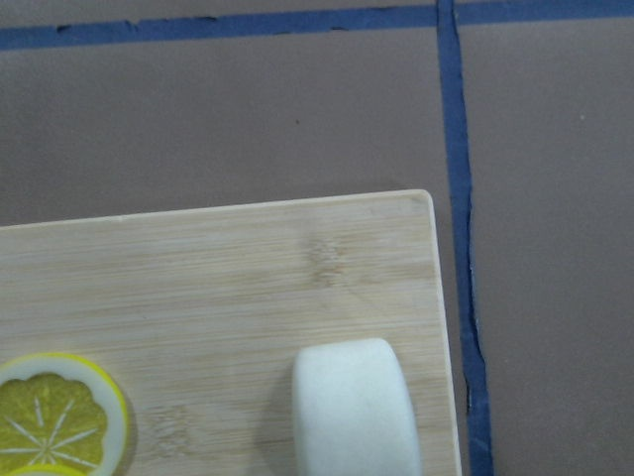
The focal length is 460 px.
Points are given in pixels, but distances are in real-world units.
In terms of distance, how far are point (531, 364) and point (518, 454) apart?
37 millimetres

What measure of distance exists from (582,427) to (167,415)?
16.6cm

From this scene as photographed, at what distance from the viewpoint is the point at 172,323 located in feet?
0.57

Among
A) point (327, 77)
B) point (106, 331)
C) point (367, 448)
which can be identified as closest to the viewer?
point (367, 448)

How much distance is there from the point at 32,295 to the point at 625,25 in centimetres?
26.8

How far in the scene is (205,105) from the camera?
0.631 feet

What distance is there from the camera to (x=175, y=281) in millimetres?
176

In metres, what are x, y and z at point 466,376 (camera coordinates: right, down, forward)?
(0.060, 0.055, 0.187)

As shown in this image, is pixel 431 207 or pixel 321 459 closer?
pixel 321 459

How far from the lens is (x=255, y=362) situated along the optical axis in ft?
0.57

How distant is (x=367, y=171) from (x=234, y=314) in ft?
0.26

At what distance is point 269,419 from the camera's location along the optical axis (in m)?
0.17

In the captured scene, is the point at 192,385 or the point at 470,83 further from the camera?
the point at 470,83

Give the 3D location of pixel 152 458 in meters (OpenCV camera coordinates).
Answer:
(-0.061, 0.081, 0.170)

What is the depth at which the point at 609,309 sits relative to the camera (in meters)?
0.19

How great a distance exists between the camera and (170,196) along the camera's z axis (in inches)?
7.45

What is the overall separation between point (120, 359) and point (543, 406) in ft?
0.55

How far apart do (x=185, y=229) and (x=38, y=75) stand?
0.09 metres

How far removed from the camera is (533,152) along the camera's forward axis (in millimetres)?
195

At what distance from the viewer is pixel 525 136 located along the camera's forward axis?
0.640ft

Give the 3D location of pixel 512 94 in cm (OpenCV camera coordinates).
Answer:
(8.3, -6.2, 19.6)

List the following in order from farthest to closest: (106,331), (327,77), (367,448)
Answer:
(327,77), (106,331), (367,448)
